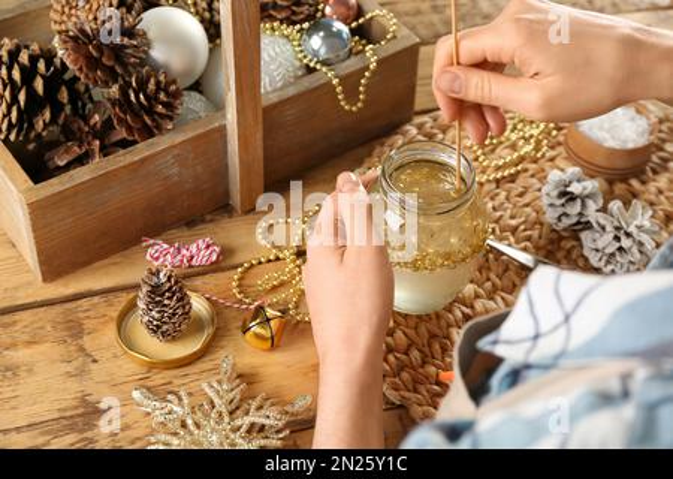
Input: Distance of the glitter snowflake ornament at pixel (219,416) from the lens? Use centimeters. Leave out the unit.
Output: 101.0
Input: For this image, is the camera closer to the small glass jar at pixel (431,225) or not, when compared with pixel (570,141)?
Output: Yes.
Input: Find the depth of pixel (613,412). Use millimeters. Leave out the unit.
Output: 731
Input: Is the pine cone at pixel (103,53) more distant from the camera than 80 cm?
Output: Yes.
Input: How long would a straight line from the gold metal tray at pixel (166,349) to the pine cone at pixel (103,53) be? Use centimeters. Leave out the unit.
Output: 22.6
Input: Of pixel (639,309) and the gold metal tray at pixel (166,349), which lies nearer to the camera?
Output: pixel (639,309)
